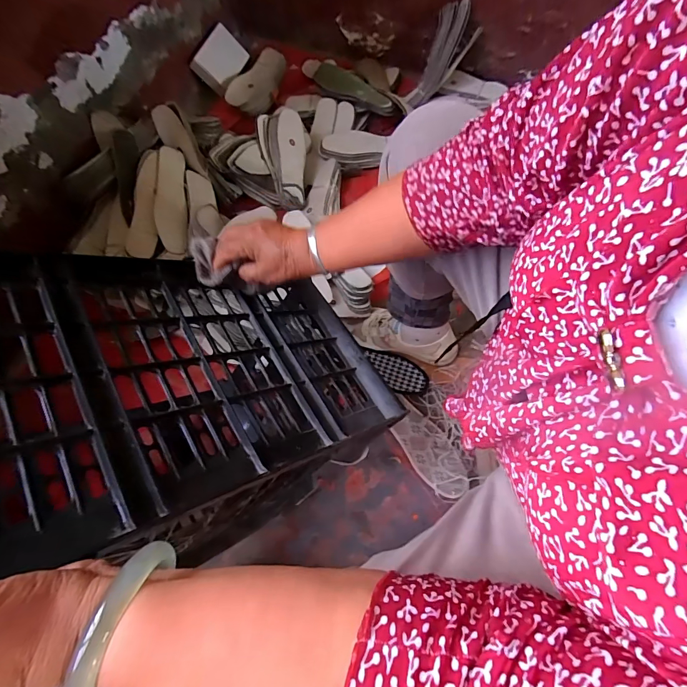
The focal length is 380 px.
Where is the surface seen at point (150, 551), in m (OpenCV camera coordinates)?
(-0.108, 0.116, 0.214)

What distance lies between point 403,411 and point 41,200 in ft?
2.702

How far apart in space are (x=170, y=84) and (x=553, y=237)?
45.33 inches

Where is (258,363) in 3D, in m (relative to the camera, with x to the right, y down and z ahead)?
(-0.095, 0.023, 0.426)

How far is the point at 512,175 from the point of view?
0.278 metres

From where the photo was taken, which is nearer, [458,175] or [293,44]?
[458,175]

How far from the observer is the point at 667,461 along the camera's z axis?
0.484ft

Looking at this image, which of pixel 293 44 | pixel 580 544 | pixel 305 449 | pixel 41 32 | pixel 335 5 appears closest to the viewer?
pixel 580 544

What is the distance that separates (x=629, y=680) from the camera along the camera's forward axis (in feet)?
0.474

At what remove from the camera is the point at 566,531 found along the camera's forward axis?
191 mm

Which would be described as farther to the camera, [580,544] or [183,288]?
[183,288]

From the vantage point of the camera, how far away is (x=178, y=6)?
97.1 centimetres

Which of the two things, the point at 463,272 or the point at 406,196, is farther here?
the point at 463,272

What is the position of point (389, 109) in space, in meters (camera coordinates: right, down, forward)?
(0.116, -0.592, 0.966)

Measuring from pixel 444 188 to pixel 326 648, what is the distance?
1.052 feet

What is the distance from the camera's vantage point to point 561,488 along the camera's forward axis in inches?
7.74

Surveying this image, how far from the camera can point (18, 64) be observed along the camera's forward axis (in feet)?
2.227

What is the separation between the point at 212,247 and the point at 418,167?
262mm

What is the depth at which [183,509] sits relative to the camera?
0.897 ft

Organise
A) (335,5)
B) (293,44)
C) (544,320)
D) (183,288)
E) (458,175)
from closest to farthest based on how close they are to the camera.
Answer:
(544,320), (458,175), (183,288), (335,5), (293,44)

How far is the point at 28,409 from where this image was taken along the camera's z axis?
0.887 ft

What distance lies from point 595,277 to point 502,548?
231 mm

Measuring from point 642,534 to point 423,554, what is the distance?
7.41 inches
